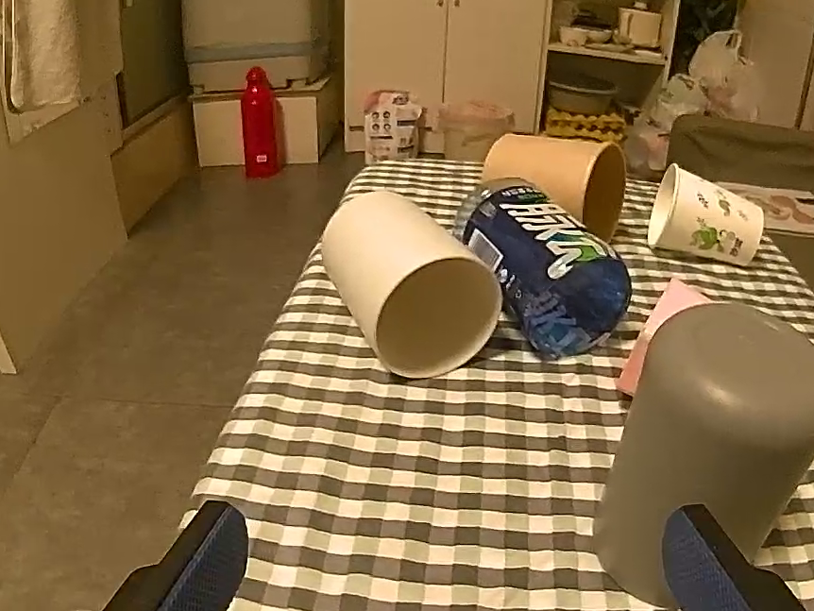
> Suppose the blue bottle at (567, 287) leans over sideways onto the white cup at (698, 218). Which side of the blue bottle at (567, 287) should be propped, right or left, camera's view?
right
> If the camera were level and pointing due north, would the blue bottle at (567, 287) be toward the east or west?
east
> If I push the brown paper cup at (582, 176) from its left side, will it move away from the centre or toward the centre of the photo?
away from the centre
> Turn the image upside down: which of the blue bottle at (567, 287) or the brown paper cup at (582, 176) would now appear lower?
the brown paper cup
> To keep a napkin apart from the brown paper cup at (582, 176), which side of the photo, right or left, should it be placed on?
left
